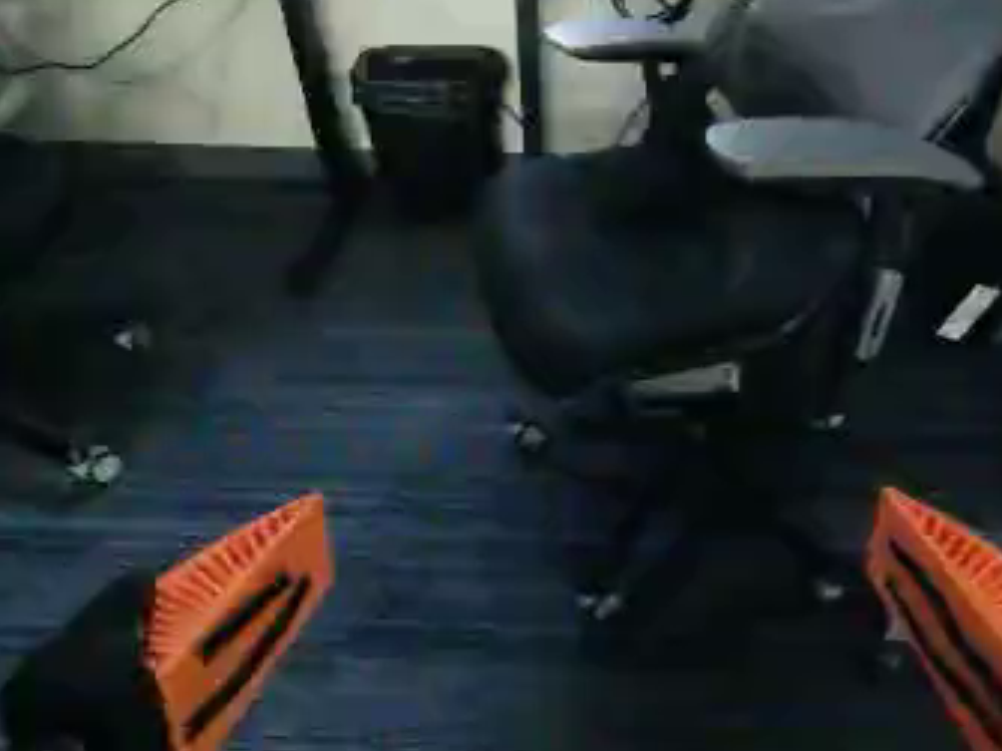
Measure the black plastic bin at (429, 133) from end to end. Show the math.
Physical size: about 43.2 cm
Edge pixels: (429, 46), (429, 216)
Apparent size = 216 - 46 = 170 px
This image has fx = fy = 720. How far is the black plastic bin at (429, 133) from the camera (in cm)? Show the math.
Distance = focal length * physical size / apparent size = 720 * 43.2 / 170 = 183.0 cm
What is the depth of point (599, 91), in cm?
193.9
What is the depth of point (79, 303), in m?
1.659
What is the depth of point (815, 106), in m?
0.845
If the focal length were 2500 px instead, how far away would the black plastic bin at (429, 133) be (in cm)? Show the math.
Distance = focal length * physical size / apparent size = 2500 * 43.2 / 170 = 635.3 cm
